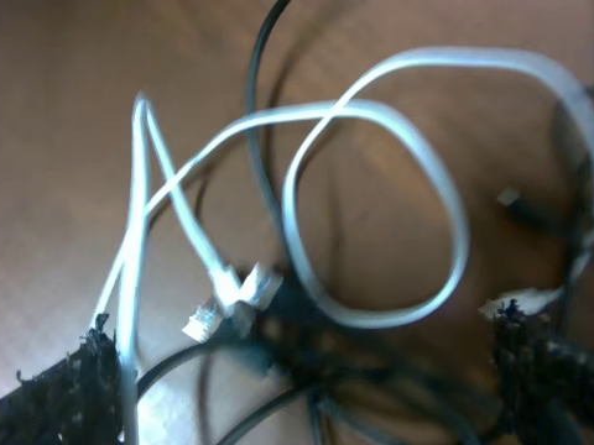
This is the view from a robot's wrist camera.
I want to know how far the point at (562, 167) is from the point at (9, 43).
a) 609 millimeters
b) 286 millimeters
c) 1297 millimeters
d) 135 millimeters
b
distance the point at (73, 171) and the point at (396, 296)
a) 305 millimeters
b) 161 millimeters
b
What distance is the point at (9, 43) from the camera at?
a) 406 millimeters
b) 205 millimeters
b
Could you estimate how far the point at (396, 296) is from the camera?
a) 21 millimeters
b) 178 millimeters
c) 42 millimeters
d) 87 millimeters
b
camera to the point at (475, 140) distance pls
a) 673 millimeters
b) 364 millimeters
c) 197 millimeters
c
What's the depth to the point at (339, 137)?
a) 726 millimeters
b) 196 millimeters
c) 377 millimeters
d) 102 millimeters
b
